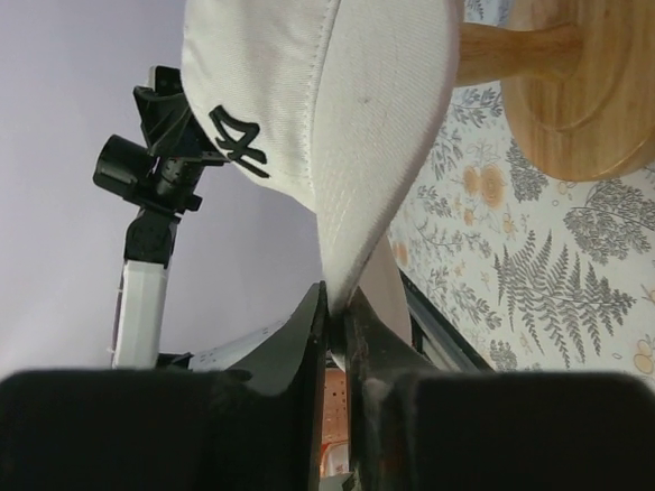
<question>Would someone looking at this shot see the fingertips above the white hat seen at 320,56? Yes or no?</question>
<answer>No.</answer>
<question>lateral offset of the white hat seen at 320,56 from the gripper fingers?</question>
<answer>0.6cm left.</answer>
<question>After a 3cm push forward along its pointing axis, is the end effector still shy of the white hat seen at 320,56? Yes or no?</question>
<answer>Yes.</answer>
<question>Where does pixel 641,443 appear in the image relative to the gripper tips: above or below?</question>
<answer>Below.</answer>
